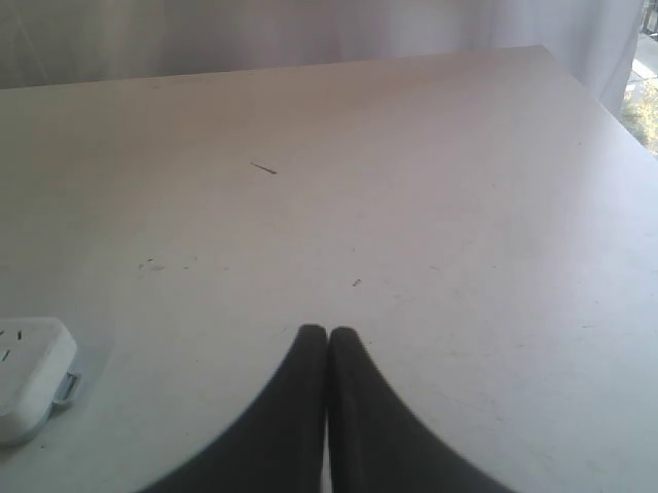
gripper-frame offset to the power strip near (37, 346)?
left 150 mm, down 82 mm, forward 129 mm
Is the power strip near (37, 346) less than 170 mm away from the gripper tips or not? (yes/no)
no
